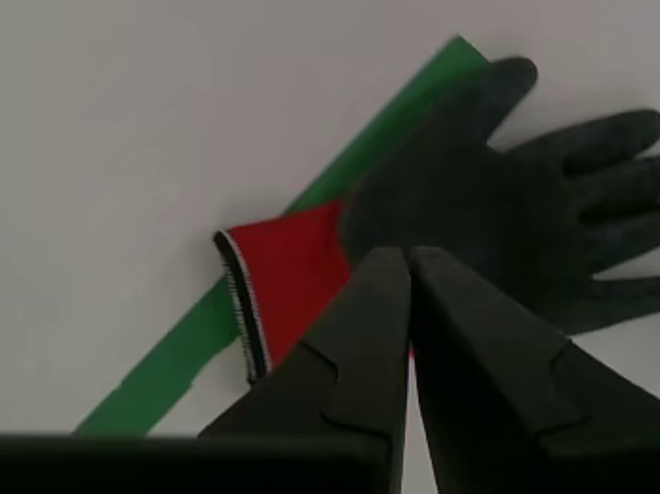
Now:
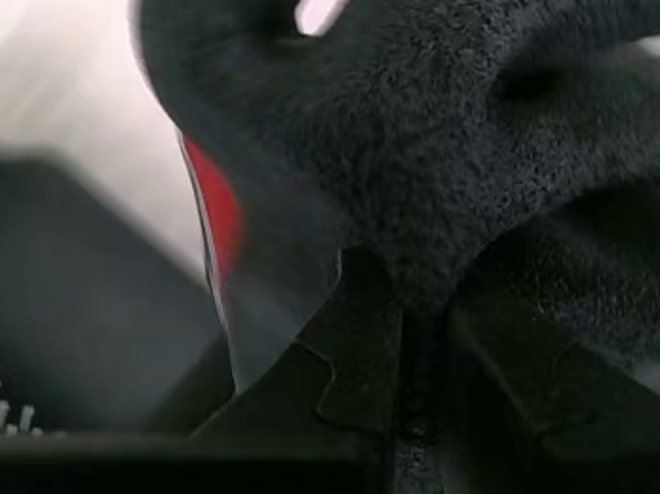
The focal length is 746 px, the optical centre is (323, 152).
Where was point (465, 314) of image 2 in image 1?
on the gripper
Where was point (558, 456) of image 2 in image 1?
on the gripper
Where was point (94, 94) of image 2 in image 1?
out of view
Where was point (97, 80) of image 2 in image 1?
out of view
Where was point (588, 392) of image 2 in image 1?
on the gripper
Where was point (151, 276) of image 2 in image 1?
out of view
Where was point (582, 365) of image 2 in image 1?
on the gripper
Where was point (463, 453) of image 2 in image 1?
on the gripper
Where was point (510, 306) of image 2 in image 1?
on the gripper
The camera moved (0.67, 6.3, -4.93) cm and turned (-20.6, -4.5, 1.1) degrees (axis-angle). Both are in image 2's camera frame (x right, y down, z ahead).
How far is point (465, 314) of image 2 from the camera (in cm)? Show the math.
In image 1: it moves with the camera, so can't triangulate
Depth by eye ≈ 7.9 cm
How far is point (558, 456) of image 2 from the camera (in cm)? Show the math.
In image 1: it moves with the camera, so can't triangulate
Depth by eye ≈ 5.4 cm
